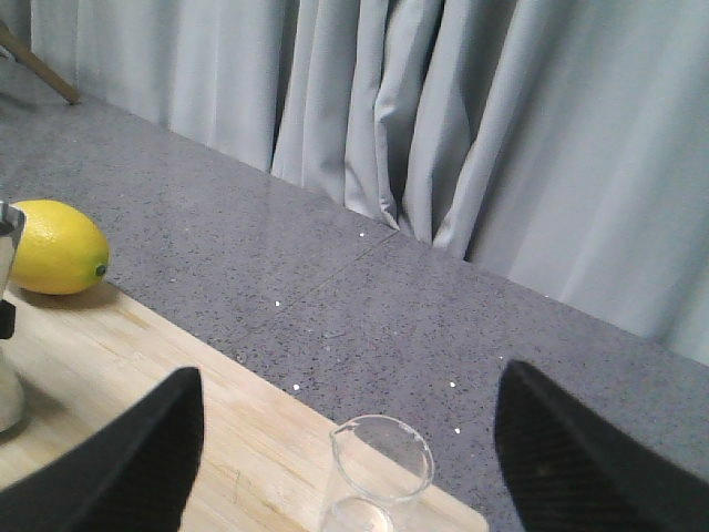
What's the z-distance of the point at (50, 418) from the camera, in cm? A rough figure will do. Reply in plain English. It's about 31 cm away.
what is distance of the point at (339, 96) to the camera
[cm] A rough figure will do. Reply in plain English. That's 65 cm.
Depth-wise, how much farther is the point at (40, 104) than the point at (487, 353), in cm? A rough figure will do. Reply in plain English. Estimated 29 cm.
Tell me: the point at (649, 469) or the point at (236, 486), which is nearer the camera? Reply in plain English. It's the point at (649, 469).
